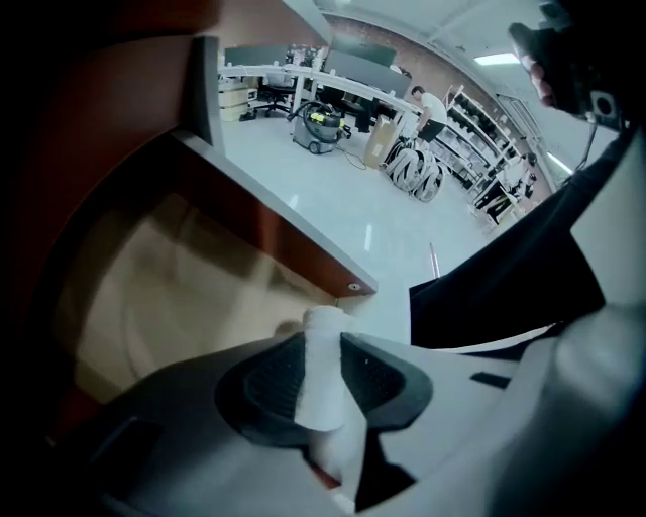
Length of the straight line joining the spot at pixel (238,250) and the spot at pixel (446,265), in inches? 61.8 inches.
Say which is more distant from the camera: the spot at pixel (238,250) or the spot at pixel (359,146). The spot at pixel (359,146).
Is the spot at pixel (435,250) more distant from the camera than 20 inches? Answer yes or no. Yes.
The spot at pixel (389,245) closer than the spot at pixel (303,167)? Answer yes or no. Yes.
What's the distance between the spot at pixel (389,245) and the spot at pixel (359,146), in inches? 66.5 inches.
